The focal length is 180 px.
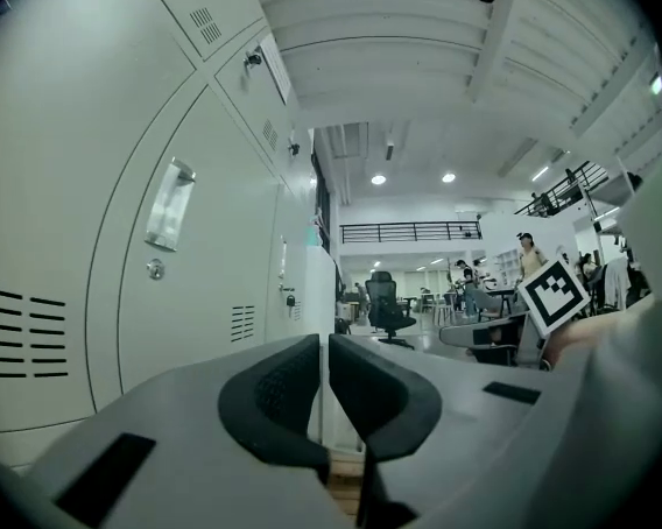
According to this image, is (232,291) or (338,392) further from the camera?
(232,291)

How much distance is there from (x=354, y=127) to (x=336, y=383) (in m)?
5.37

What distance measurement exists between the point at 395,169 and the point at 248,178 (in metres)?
6.34

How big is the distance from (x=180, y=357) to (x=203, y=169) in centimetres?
25.1

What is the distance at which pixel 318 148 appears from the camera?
4.11 metres

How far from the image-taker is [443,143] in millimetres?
3926

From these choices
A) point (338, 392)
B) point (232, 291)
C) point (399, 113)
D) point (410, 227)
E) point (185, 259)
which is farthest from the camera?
point (410, 227)

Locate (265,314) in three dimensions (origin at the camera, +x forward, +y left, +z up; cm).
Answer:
(38.3, 14.9, -11.5)

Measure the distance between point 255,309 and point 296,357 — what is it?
29.6 centimetres

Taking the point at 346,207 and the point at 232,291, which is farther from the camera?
the point at 346,207

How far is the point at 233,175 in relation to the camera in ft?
0.86

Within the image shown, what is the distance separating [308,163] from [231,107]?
0.57 metres

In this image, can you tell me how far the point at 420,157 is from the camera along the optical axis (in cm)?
466.4

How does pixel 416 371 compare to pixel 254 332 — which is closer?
pixel 416 371

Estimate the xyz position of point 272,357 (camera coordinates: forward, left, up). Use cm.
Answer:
(7.9, 2.8, -4.6)

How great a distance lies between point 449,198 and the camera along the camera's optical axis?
20.057ft

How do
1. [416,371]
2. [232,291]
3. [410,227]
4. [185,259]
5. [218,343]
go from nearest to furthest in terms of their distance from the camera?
[416,371] → [185,259] → [218,343] → [232,291] → [410,227]

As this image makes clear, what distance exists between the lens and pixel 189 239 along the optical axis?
7.31 inches

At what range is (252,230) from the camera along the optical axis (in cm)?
33.2

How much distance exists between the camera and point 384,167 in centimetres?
528.8

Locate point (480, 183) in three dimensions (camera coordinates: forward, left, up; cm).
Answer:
(508.5, -565.8, 290.7)

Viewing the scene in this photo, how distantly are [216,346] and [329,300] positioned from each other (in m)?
0.75

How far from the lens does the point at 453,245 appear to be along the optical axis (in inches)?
218.97
